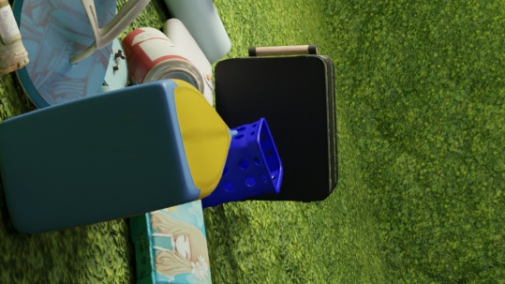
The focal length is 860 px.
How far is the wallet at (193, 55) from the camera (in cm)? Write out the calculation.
Edge pixels: (166, 21), (214, 98)
Real span: about 13.1 cm
Span in pixels = sqrt((214 - 166)^2 + (98 - 21)^2) = 91 px
Depth = focal length * real span / span in pixels = 860 * 13.1 / 91 = 123.8 cm
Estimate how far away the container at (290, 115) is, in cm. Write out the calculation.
Edge pixels: (276, 46), (276, 200)
Real span: about 23.0 cm
Span in pixels = 200 - 46 = 154 px
Depth = focal length * real span / span in pixels = 860 * 23.0 / 154 = 128.4 cm
